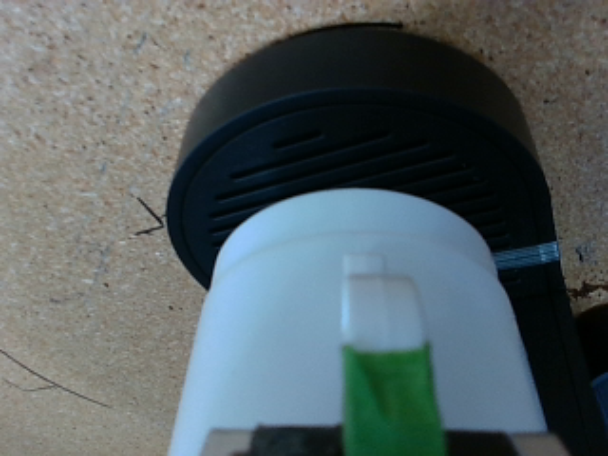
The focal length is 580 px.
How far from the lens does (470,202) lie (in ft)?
0.559

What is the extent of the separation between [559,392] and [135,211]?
6.37 inches

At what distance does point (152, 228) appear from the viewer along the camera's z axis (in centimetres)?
23.2

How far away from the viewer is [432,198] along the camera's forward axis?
0.170m

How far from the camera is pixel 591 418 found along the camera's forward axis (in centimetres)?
17.5

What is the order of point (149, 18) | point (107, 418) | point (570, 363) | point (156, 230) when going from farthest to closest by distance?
point (107, 418)
point (156, 230)
point (570, 363)
point (149, 18)

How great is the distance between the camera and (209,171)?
0.165 meters

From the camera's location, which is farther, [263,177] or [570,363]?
[570,363]

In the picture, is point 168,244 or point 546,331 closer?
point 546,331

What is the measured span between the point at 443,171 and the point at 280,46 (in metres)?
0.057

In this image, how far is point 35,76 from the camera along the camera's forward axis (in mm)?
179

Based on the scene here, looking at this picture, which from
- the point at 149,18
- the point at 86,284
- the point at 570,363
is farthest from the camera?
the point at 86,284

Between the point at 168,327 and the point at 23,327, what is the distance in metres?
0.074

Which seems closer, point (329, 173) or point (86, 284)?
point (329, 173)

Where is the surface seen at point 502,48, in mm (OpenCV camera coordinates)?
(54, -51, 166)

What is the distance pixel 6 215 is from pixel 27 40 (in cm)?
8.6

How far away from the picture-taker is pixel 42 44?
0.170m

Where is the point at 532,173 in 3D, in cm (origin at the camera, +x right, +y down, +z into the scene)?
(6.1, -1.5, 16.2)

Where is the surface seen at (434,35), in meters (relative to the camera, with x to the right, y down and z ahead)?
(0.034, -0.054, 0.163)

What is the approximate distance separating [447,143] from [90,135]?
11.9 cm

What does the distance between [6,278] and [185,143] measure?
0.472 ft

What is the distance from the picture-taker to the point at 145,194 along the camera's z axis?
21.7 centimetres

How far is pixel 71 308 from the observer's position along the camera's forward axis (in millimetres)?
280
